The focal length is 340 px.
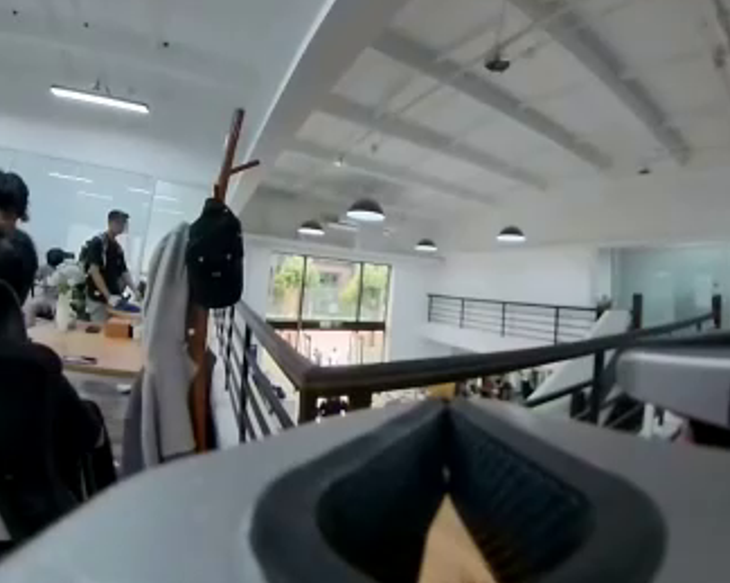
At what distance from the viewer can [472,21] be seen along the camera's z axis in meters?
2.322

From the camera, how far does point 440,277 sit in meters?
6.788

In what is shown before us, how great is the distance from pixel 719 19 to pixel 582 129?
2.843 meters

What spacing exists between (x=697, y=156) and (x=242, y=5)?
6.380m

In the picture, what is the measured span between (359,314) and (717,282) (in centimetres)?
672.4

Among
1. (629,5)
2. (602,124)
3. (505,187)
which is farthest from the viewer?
(505,187)

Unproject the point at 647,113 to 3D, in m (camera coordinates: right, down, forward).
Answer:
(3.315, -2.042, 2.799)

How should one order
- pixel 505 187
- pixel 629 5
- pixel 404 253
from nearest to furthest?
pixel 629 5
pixel 505 187
pixel 404 253

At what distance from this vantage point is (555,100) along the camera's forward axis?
10.760 ft

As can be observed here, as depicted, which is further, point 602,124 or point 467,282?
point 467,282

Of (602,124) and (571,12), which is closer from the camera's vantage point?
(571,12)

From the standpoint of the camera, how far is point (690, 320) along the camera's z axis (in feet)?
7.806

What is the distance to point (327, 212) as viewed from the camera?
6.465m

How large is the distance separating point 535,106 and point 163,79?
4788mm

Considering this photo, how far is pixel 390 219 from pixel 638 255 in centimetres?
499.0

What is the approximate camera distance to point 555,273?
5.517 m

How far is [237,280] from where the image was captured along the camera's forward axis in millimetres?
914

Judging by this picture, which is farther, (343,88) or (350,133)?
(350,133)

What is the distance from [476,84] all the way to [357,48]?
112.25 inches

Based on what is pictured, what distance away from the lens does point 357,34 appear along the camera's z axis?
1.033m

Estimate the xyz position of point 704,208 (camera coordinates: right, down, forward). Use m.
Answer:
(5.337, -1.136, 3.666)

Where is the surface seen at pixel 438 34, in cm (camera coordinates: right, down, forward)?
(61.9, -242.6, 260.2)

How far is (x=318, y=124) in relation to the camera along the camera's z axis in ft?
14.917
